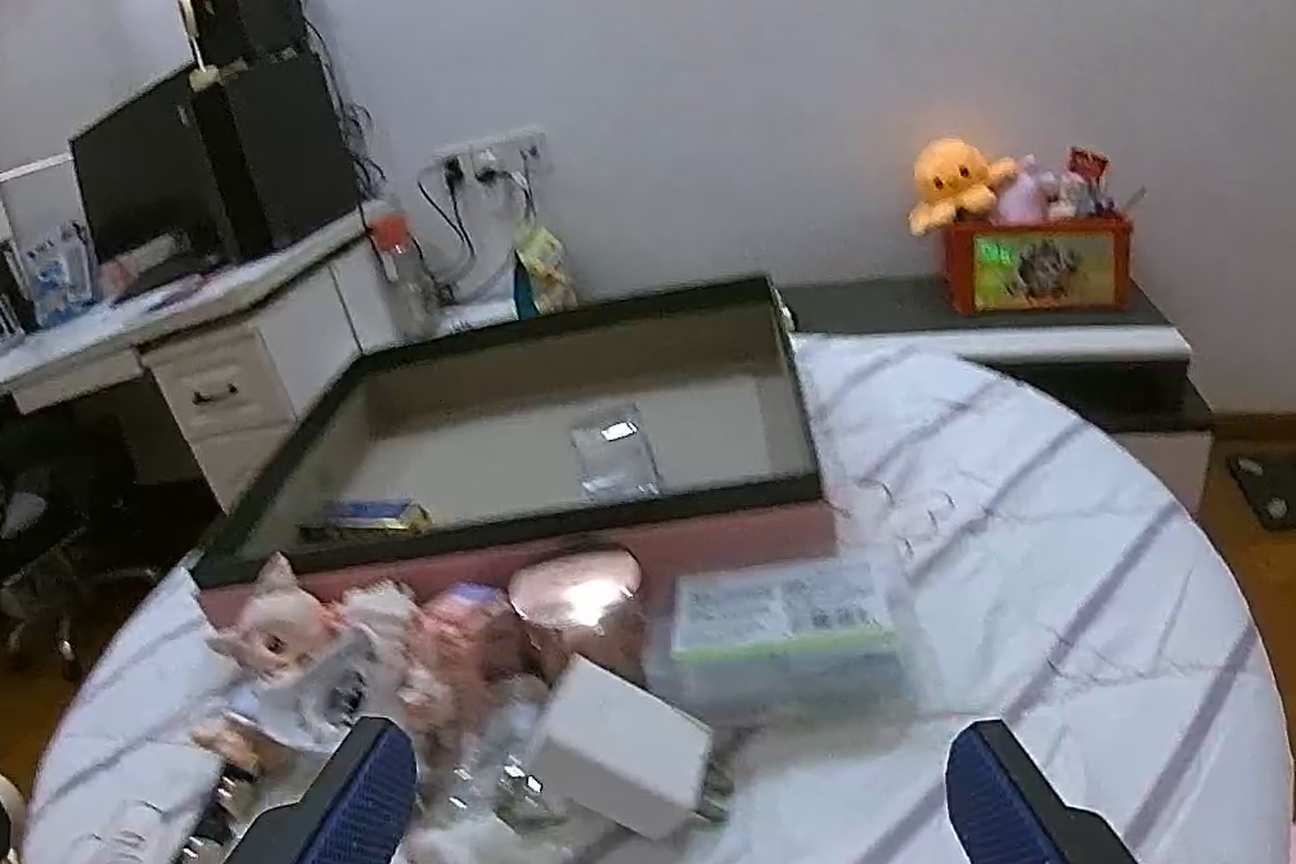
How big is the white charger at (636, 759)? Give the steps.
True span: about 5.2 cm
Edges: (544, 711), (701, 794)
Span in the image = sqrt((701 - 544)^2 + (794 - 711)^2) = 178 px
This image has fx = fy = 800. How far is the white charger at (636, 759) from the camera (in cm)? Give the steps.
Depth = focal length * true span / span in the image = 800 * 5.2 / 178 = 23.4 cm
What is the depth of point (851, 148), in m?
1.324
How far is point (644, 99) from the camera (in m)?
1.337
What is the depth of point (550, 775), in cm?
21.9
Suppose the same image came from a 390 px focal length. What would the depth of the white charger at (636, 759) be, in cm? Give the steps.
Depth = focal length * true span / span in the image = 390 * 5.2 / 178 = 11.4 cm
